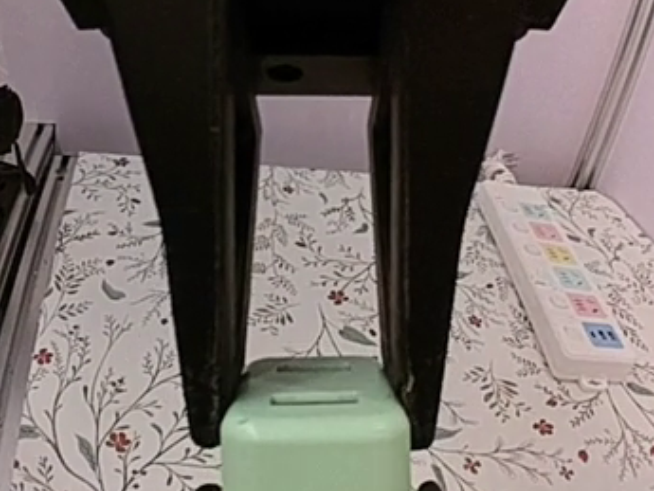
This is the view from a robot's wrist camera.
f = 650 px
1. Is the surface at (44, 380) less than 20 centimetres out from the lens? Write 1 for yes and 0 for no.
0
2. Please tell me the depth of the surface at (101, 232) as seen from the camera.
56.7 centimetres
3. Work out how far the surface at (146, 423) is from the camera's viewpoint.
40.9 centimetres
